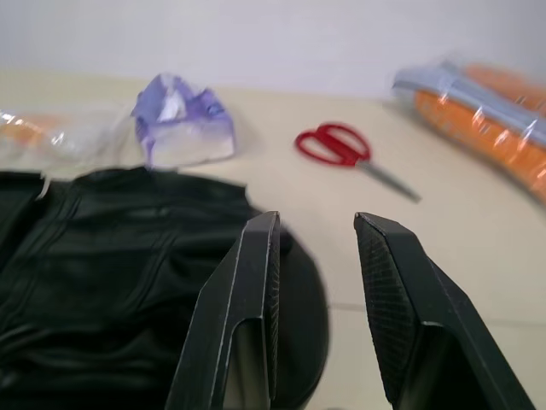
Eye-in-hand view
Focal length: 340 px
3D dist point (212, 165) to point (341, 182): 14 cm.
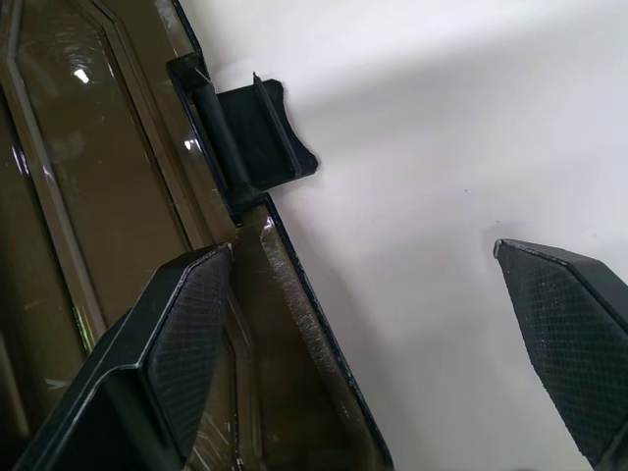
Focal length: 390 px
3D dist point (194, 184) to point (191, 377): 5 cm.
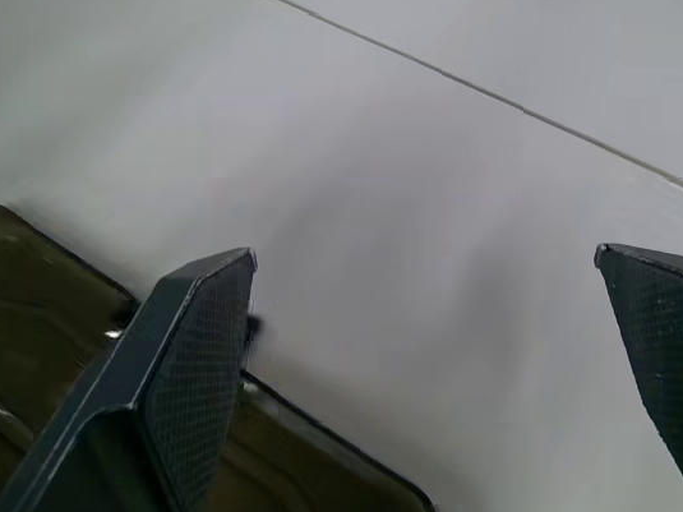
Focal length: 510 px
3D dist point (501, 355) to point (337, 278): 6 cm.
